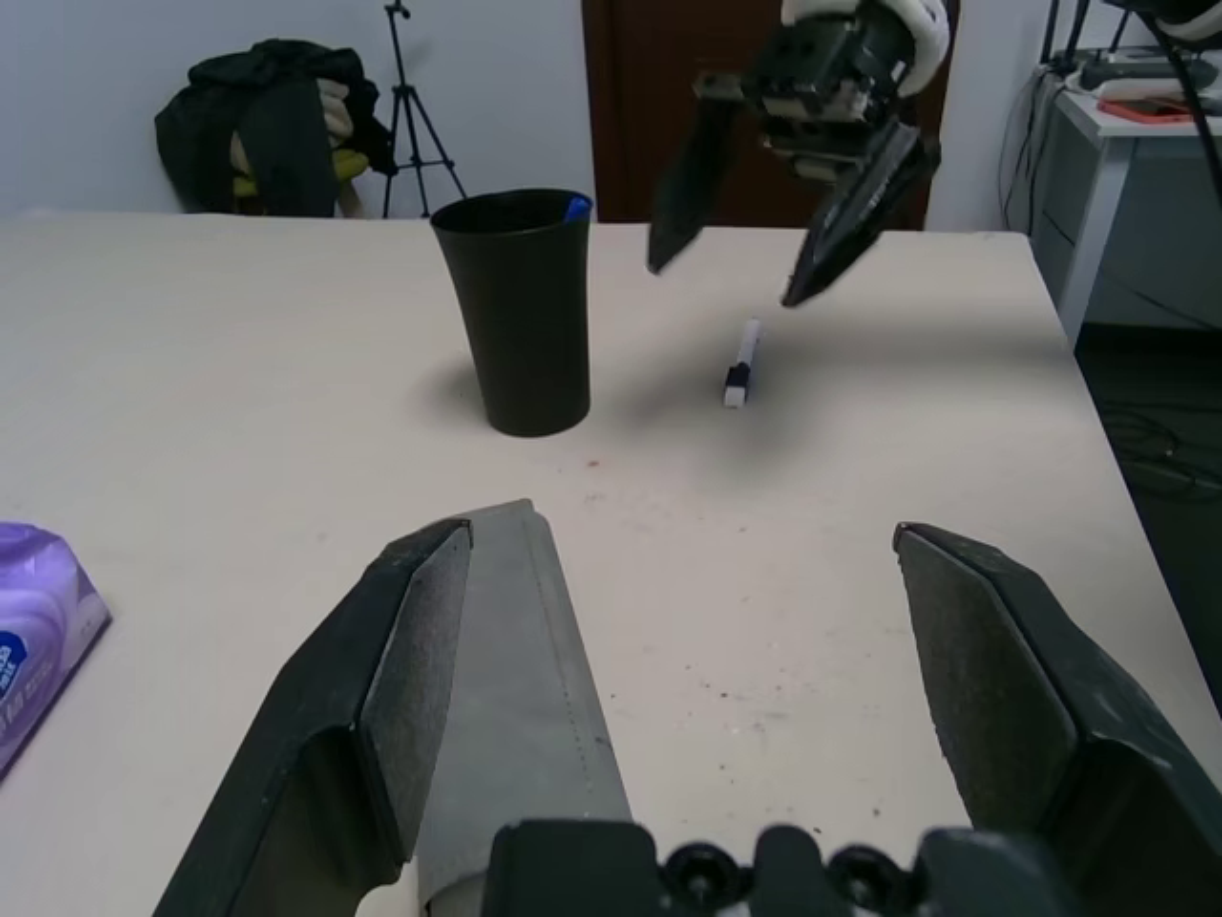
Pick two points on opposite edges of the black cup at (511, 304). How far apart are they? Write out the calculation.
Physical size ≈ 13.1 cm
Edge pixels: (511, 191), (511, 434)
Apparent size = 434 - 191 = 243 px
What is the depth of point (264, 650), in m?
0.289
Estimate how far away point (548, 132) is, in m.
2.150
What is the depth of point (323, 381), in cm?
48.6
